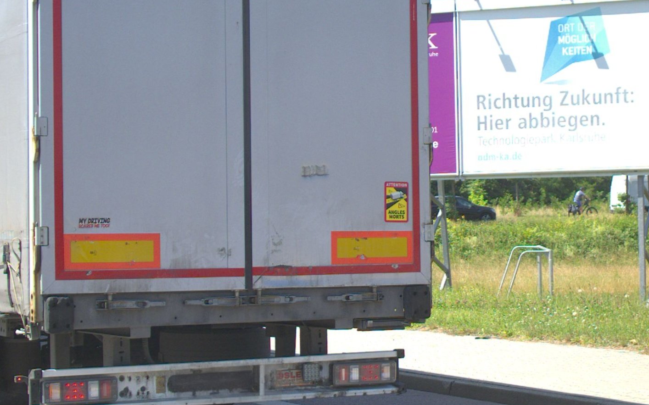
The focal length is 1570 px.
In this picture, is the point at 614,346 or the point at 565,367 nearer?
the point at 565,367

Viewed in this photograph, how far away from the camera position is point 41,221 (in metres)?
8.67

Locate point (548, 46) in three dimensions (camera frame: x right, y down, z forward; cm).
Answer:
(500, -348, 3506)

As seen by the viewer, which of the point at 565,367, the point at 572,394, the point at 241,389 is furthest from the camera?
the point at 565,367

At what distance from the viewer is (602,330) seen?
626 inches

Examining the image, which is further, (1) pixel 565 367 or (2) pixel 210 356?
(1) pixel 565 367

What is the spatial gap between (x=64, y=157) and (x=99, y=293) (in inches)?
29.3

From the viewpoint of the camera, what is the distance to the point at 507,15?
3541 centimetres

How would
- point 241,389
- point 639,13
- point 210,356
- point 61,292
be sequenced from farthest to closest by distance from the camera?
point 639,13, point 210,356, point 241,389, point 61,292

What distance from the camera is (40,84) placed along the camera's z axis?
28.7 feet

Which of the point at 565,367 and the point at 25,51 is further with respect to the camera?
the point at 565,367

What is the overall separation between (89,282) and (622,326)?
9.37 meters

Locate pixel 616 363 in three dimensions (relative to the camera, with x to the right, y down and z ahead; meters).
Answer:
(2.65, 1.44, 14.17)

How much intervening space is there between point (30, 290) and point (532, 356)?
7.39 meters

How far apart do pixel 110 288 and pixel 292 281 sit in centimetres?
107

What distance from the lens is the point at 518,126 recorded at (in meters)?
35.3

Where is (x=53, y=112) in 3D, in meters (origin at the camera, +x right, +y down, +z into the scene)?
(-1.43, -0.47, 8.34)

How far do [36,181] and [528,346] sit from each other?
8.26m

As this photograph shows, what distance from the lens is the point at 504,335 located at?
17012 mm

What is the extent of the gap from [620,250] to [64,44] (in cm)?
6688

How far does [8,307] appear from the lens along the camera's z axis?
29.2ft

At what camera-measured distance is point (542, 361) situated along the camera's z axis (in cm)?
1457

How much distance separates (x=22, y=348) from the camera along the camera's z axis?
11.4m
